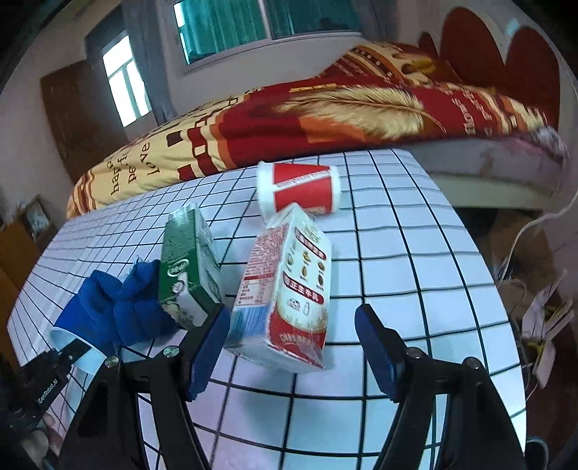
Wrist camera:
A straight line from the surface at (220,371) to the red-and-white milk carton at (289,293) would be 0.08 m long.
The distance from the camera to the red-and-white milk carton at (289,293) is 0.13 m.
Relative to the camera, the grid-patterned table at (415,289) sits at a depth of 0.15 m.
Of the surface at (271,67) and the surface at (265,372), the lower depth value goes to the surface at (265,372).
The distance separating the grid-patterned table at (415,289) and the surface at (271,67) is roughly 1.91 m.
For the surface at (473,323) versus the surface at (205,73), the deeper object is the surface at (205,73).
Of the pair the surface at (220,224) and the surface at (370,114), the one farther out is the surface at (370,114).
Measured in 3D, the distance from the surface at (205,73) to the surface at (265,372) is 2.15 m.
